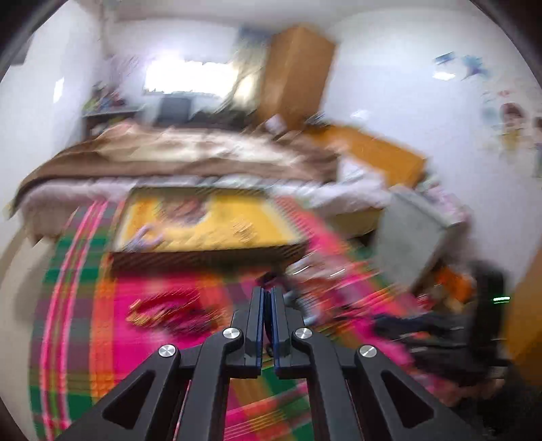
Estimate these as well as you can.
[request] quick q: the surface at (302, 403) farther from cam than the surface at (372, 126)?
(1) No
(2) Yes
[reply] 1
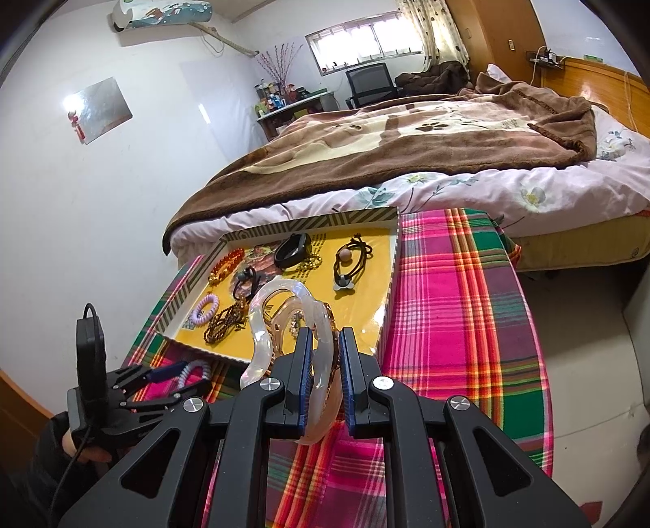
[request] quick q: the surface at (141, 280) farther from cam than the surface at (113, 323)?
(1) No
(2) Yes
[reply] 2
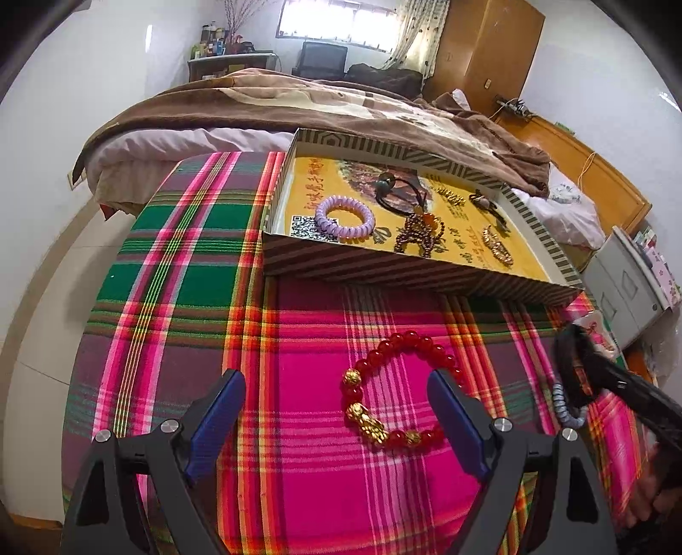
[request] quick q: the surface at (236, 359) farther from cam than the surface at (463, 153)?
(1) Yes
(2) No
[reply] 2
